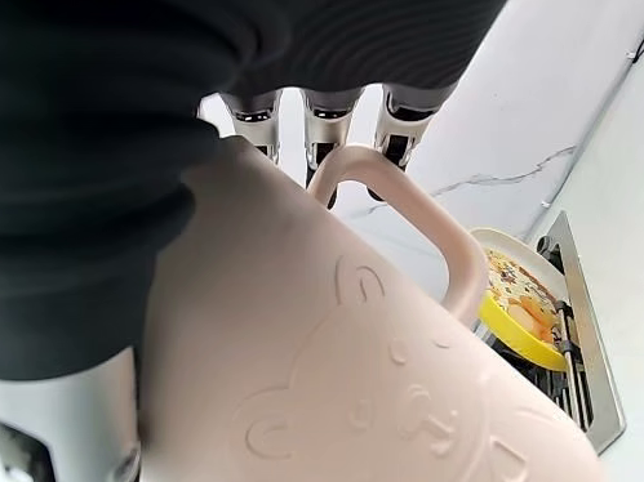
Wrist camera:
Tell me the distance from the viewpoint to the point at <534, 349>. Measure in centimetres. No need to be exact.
Approximately 44 centimetres.
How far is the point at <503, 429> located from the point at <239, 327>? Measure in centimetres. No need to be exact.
Best guess: 6 centimetres.
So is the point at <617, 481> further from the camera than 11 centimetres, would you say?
yes
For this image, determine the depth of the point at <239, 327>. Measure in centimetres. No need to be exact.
Maybe 9 centimetres.
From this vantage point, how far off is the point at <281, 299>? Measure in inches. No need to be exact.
It's roughly 4 inches from the lens.
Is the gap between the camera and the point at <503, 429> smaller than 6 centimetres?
no
